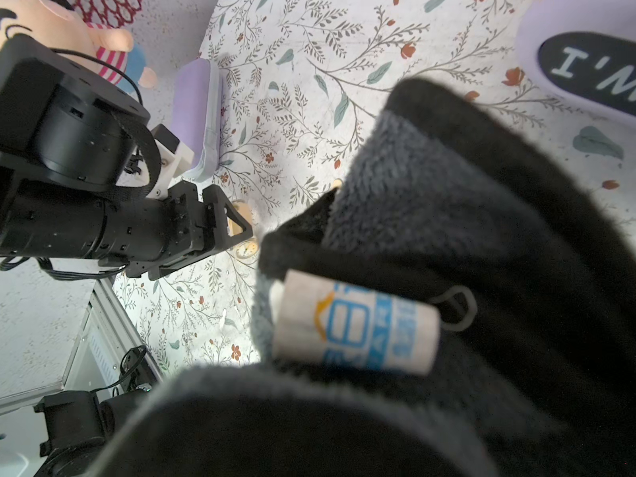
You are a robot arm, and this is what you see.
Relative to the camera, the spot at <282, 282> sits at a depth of 2.4 in.
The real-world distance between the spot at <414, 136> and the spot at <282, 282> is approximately 1.7 in.
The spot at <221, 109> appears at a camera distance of 17.0 in.
